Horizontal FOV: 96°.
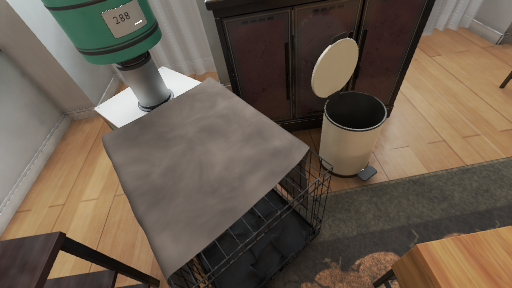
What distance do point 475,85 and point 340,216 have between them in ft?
4.26

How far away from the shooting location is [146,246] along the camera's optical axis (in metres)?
1.06

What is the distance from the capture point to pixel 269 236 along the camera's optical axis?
1.00 metres

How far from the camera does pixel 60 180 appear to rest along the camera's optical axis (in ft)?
4.59

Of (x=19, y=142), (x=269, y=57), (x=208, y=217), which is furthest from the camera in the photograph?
(x=19, y=142)

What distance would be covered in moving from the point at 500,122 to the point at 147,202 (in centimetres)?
175.5

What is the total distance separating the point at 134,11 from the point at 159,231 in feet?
2.60

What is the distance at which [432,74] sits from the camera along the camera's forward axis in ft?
5.20

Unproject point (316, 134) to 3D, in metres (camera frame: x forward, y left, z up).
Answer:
(1.369, -0.358, 0.056)

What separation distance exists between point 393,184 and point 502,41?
1.59 metres

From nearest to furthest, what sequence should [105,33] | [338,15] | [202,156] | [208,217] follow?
[208,217] < [202,156] < [105,33] < [338,15]

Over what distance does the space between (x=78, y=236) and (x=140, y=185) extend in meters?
0.81

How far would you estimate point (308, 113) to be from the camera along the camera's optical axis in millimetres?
1304

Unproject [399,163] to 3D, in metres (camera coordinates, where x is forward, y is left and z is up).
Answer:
(1.170, -0.726, -0.099)

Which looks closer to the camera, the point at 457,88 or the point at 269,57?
the point at 269,57

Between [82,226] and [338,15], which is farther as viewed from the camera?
[82,226]

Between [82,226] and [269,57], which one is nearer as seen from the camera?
[269,57]

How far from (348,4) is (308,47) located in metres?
0.21

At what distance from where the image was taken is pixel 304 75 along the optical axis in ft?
3.67

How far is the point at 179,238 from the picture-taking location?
1.774 ft

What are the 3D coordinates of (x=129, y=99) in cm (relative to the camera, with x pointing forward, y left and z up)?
(129.6, 71.0, 25.0)

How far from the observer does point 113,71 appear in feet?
6.55

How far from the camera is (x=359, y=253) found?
0.92m
